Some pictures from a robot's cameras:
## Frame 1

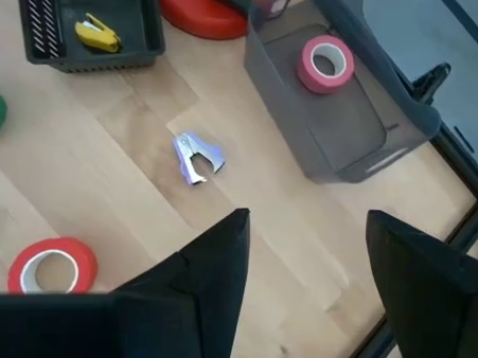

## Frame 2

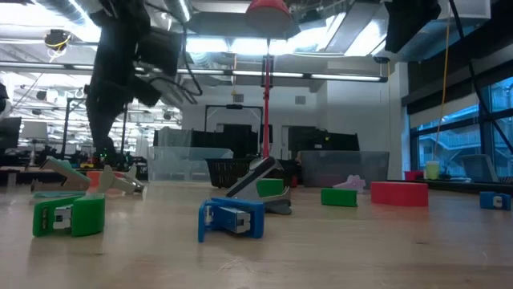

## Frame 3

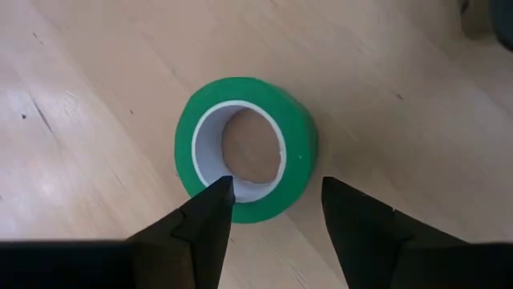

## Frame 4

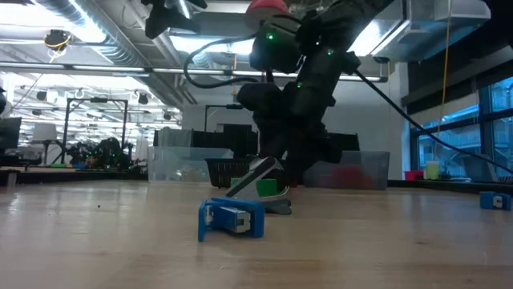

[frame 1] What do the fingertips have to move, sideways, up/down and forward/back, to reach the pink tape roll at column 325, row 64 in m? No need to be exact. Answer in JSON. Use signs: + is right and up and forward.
{"right_m": 0.04, "up_m": 0.03, "forward_m": 0.33}
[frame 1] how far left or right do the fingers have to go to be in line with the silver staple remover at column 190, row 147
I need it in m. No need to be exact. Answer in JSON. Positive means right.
{"right_m": -0.10}
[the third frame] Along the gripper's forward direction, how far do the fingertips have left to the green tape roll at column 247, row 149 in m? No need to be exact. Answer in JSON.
{"value_m": 0.02}
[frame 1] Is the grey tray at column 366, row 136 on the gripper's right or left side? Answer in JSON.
{"value": "right"}
